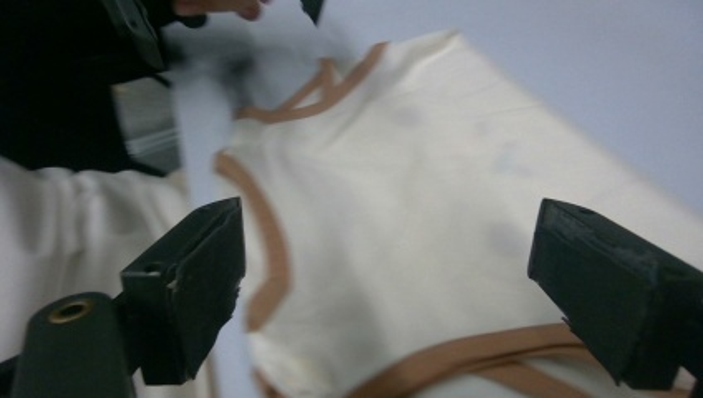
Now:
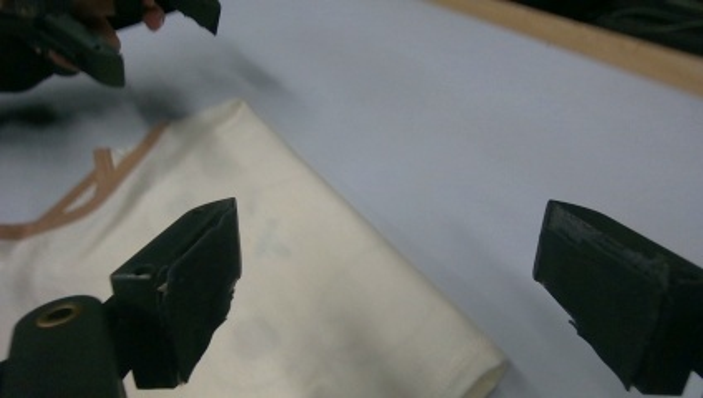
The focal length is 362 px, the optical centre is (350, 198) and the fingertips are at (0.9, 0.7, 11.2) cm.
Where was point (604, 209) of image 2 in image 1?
out of view
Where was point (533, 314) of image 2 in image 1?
out of view
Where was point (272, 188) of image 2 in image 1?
[501, 115]
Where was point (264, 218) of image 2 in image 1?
[497, 140]
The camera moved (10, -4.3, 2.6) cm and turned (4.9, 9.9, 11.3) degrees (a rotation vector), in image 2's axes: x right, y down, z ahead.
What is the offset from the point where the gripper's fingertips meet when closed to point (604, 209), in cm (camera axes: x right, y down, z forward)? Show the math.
Same point in image 1: out of view, so can't triangulate
Estimated depth ~ 20.1 cm
Right of the camera = (x - centre x) * depth / focal length = (604 - 350) * 20.1 / 362 = 14.1 cm
Down from the camera = (y - centre y) * depth / focal length = (209 - 198) * 20.1 / 362 = 0.6 cm
From the fingertips = (right, down, depth) - fingertips = (14.1, 0.6, 20.1) - (0.9, 0.7, 11.2) = (13.2, -0.1, 8.9) cm
If I closed now, would that point be between the fingertips? no
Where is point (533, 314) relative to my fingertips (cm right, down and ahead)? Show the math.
Same point in image 1: out of view, so can't triangulate
Estimated depth ~ 16.7 cm
Right of the camera = (x - centre x) * depth / focal length = (533 - 350) * 16.7 / 362 = 8.4 cm
Down from the camera = (y - centre y) * depth / focal length = (314 - 198) * 16.7 / 362 = 5.4 cm
From the fingertips = (right, down, depth) - fingertips = (8.4, 5.4, 16.7) - (0.9, 0.7, 11.2) = (7.5, 4.7, 5.5) cm
If I closed now, would that point be between the fingertips? no
